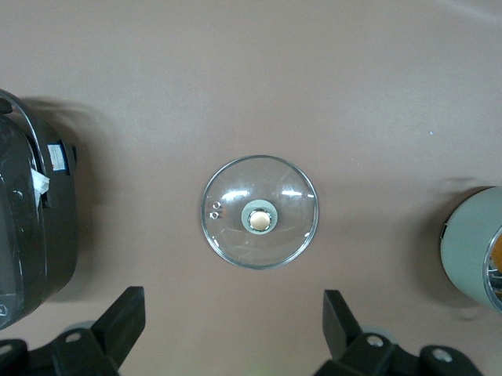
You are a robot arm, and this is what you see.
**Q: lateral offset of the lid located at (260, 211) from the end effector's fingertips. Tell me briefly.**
My estimate is 23 mm to the right.

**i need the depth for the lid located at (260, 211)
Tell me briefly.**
572 mm.

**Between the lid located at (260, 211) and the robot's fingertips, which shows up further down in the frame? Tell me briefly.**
In the frame, the robot's fingertips appear further down.

